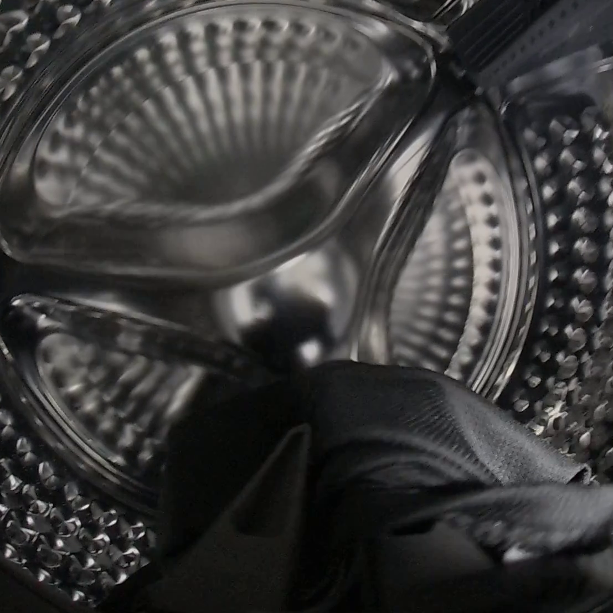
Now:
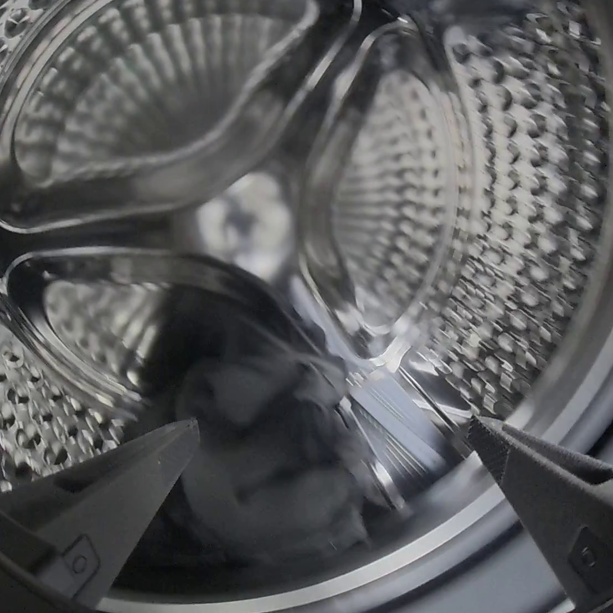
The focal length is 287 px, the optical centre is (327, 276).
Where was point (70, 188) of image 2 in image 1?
[89, 225]
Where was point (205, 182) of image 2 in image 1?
[250, 252]
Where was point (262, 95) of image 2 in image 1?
[323, 161]
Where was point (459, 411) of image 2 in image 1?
hidden
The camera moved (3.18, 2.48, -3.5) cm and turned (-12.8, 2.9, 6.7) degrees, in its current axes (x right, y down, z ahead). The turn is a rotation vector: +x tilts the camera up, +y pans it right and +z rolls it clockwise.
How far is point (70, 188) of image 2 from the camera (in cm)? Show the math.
Same point in image 1: (89, 225)
Lens distortion: too large to triangulate
Estimated depth ~ 18.1 cm
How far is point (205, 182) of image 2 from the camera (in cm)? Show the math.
Same point in image 1: (250, 252)
Lens distortion: too large to triangulate
Estimated depth ~ 20.8 cm
